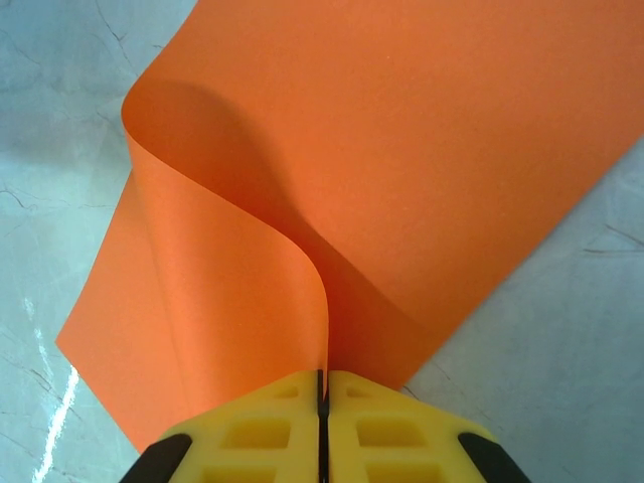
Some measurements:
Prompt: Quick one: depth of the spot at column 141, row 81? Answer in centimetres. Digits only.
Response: 10.7

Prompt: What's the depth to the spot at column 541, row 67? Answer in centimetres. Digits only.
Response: 6.7

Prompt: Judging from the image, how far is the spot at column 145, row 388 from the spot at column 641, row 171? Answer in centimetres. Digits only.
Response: 13.8

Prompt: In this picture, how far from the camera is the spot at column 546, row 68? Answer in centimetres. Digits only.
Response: 6.6

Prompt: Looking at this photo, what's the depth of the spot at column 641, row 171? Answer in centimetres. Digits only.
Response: 6.3

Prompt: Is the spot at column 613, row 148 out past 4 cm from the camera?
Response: yes

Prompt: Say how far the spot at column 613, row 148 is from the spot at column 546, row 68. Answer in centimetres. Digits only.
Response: 1.7

